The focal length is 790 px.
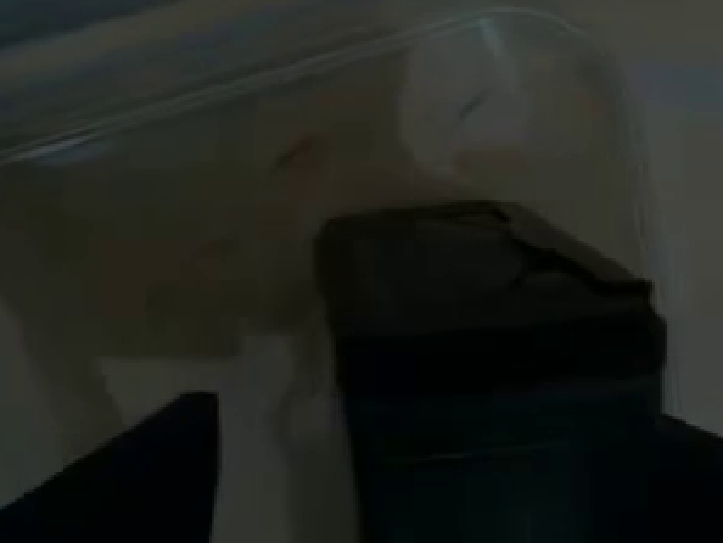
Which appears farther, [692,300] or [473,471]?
[692,300]

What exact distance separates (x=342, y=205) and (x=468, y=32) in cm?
3.3

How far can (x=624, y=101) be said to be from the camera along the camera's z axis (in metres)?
0.13

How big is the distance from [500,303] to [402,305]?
0.01 m

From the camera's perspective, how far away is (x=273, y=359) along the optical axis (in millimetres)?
134

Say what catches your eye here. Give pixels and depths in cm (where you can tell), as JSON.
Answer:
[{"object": "clear bin", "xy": [531, 71]}, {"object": "black tin", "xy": [505, 434], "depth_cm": 8.0}]

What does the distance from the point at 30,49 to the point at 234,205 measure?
0.04m

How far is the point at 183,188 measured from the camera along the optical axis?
12.5 cm

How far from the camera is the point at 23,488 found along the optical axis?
136 mm

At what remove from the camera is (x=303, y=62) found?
0.399 feet

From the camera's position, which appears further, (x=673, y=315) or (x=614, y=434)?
(x=673, y=315)

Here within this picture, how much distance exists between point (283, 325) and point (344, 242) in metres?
0.02

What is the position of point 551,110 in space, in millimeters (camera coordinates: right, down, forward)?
(30, -26, 127)

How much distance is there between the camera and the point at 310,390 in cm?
13.6

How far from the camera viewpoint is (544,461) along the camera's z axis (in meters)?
0.08

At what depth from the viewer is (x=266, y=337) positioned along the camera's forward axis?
0.435 ft

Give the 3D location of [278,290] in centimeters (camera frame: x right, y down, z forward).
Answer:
(-1.4, 0.3, 13.1)

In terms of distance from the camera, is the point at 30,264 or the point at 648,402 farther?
the point at 30,264
